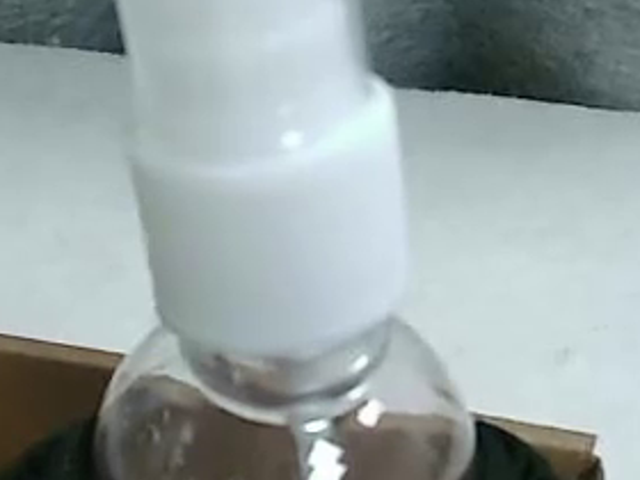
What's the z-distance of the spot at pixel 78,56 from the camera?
About 32.1 cm
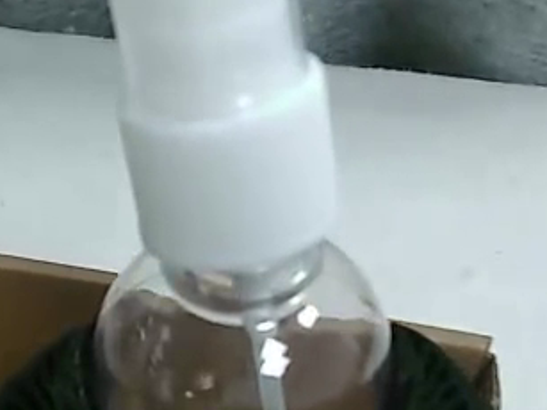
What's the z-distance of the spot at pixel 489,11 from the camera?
About 28.0 cm
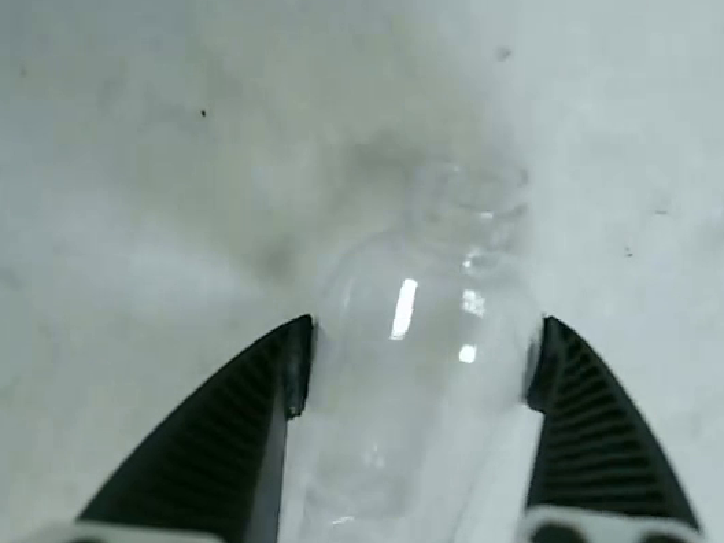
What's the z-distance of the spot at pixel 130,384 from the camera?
About 15.0 cm
